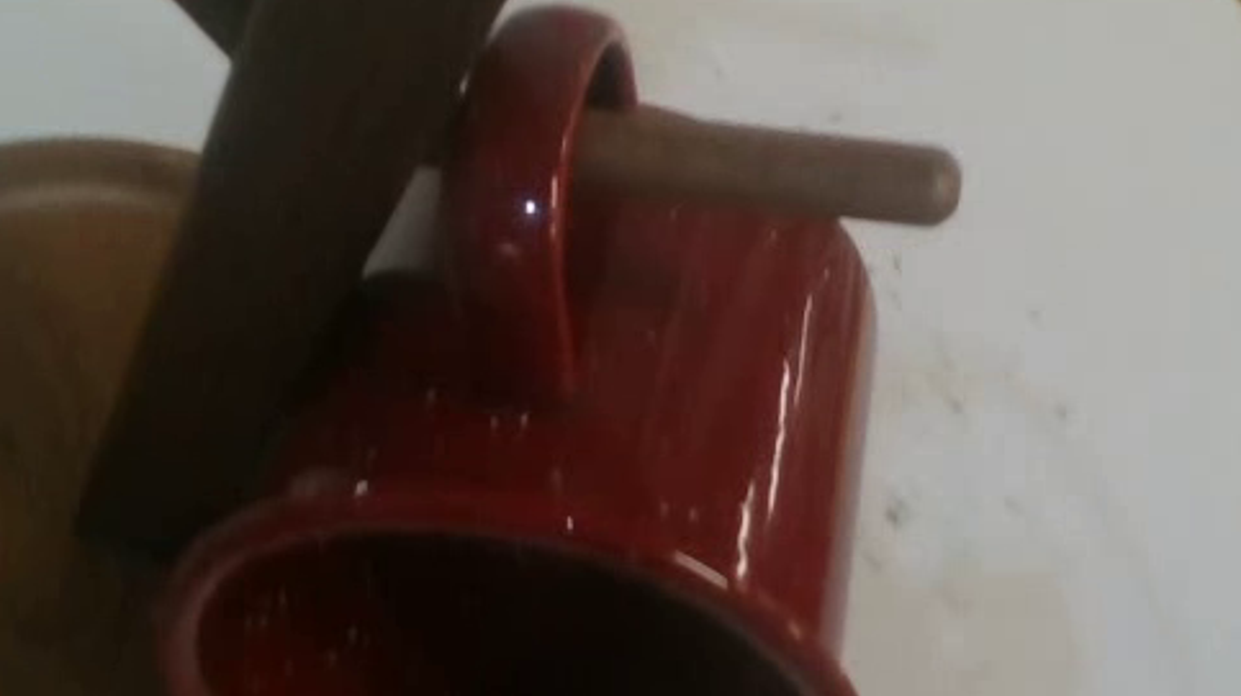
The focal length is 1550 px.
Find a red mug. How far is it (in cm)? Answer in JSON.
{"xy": [556, 520], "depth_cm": 18.0}
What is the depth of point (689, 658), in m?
0.24
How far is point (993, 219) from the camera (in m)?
0.45
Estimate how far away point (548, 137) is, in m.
0.17
